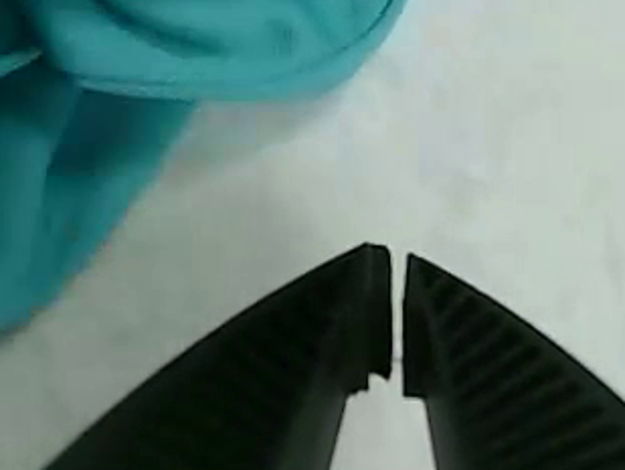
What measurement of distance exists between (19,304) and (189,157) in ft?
0.129

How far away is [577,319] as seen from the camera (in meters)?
0.165

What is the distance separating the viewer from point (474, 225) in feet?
0.562

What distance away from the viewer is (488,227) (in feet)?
0.561

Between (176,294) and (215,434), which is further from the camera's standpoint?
(176,294)

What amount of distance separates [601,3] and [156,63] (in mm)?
89

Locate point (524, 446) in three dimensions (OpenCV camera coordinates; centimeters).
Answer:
(2.1, 2.1, 9.2)

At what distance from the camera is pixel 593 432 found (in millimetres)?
93

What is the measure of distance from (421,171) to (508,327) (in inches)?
2.61

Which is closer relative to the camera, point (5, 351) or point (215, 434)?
point (215, 434)

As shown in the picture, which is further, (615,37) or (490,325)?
(615,37)

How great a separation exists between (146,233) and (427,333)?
0.080 m

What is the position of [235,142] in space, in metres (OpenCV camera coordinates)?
(-0.015, -0.018, 0.180)

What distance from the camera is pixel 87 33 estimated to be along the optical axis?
157 millimetres

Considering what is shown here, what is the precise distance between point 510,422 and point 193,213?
0.316 feet

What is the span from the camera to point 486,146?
0.571 feet

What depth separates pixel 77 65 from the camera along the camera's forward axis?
15.7 cm

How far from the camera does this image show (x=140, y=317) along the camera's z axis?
17.6cm

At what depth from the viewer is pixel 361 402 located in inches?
6.59

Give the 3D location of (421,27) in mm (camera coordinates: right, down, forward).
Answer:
(22, -42, 181)

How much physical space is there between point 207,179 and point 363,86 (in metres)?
0.035
